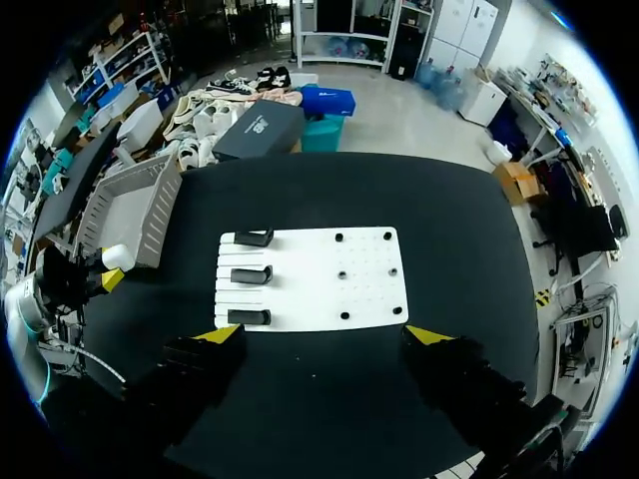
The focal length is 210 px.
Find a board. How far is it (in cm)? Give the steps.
Location: (310, 280)
Edge pixels: (308, 228), (312, 331)
Apparent size = √((312 − 308)² + (331 − 228)²) = 103 px
Physical size ≈ 16.0 cm
Distance = focal length × physical size ÷ apparent size = 210 × 16.0 ÷ 103 = 32.6 cm
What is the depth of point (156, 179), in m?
0.374
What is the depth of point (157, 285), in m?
0.306
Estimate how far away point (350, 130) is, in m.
1.540
